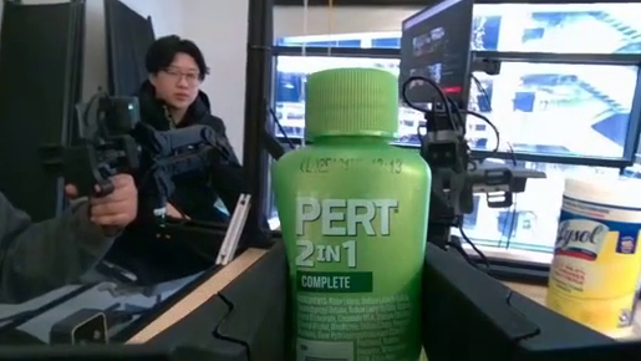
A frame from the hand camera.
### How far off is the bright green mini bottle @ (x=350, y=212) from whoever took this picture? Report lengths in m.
The depth is 0.084 m.

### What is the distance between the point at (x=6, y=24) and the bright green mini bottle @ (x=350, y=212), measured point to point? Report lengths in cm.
I'd say 325.7 cm.

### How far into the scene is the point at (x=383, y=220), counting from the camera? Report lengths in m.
Close to 0.085 m.

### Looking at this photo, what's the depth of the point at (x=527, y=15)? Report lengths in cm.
327.8 cm, roughly.

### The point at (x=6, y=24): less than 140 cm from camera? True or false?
False

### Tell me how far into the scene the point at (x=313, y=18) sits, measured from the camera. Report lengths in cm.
That's 352.8 cm.

